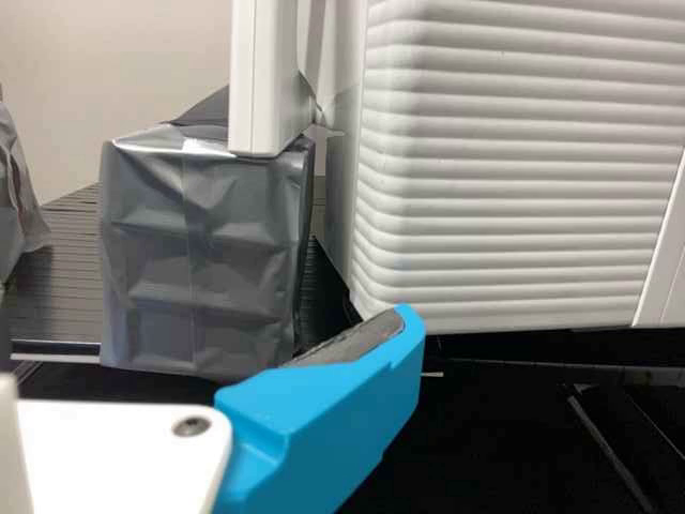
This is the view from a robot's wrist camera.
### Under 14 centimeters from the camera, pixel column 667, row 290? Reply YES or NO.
NO.

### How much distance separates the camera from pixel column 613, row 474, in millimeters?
375 millimeters.

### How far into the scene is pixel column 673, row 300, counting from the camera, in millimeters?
211 millimeters.

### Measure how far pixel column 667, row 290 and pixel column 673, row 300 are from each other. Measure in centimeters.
0.7 centimeters.

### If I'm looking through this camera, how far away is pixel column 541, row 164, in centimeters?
18.1 centimeters.

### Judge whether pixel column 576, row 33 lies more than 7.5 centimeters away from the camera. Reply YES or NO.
YES.

